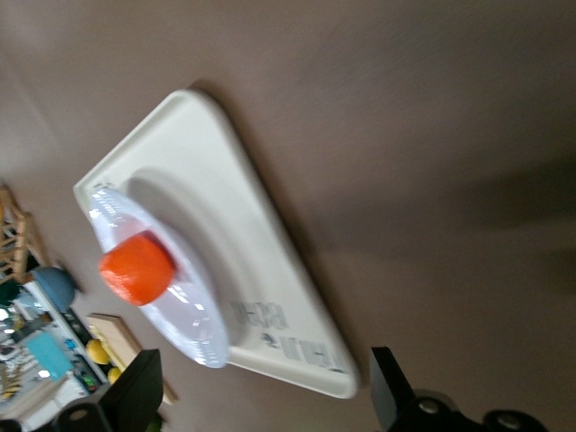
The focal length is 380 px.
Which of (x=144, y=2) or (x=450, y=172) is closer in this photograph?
(x=450, y=172)

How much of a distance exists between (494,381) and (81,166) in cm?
49.9

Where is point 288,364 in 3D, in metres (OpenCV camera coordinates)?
(0.001, 0.143, 0.359)

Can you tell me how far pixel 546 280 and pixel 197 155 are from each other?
0.229m

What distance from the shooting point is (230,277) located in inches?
13.74

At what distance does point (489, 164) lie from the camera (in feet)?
0.500

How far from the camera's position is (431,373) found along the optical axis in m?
0.237

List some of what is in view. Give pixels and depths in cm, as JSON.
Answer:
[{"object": "plate", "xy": [196, 325], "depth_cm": 41.8}, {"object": "tray", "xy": [241, 228], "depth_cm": 29.2}]

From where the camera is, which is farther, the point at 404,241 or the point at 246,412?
the point at 246,412

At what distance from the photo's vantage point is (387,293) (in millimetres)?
228

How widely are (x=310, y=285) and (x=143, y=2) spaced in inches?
8.72

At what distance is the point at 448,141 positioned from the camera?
0.521 feet

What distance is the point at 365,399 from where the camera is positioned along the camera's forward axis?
0.305 m

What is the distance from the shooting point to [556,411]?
0.188 m

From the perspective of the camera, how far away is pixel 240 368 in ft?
1.513

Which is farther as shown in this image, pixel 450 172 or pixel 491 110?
pixel 450 172

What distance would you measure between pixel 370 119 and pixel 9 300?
1.206 meters

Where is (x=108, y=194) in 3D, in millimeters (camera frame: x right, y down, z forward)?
(-180, -22, 378)
